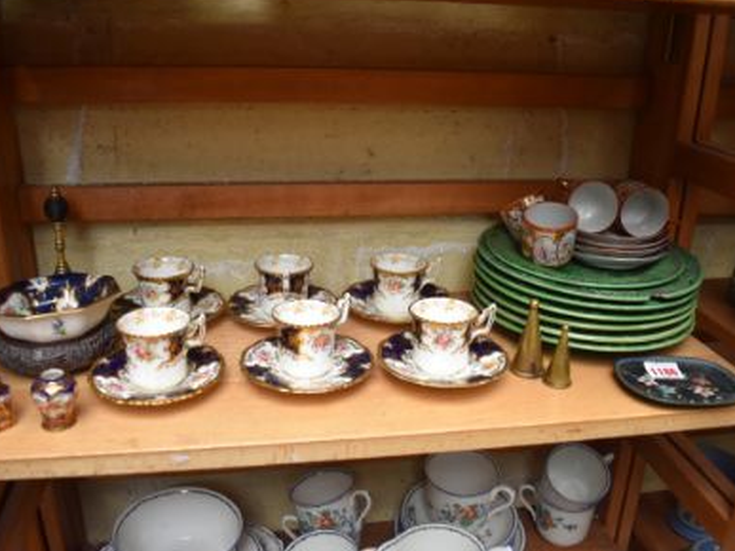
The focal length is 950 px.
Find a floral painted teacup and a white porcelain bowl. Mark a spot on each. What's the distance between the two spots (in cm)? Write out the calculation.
Floral painted teacup: at (466, 489), depth ≈ 101.8 cm
White porcelain bowl: at (179, 531), depth ≈ 97.7 cm
Gap in the image plane ≈ 30.0 cm
Depth gap = 101.8 - 97.7 = 4.1 cm
Distance = √(gap in the image plane² + depth gap²) = √(30.0² + 4.1²) = 30.3 cm
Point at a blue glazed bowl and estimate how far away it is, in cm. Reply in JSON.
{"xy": [52, 306], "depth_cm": 78.6}
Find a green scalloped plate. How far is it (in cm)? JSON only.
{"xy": [597, 280], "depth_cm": 79.7}
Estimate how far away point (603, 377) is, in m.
0.790
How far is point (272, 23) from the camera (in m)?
0.867
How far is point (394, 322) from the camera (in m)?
0.853
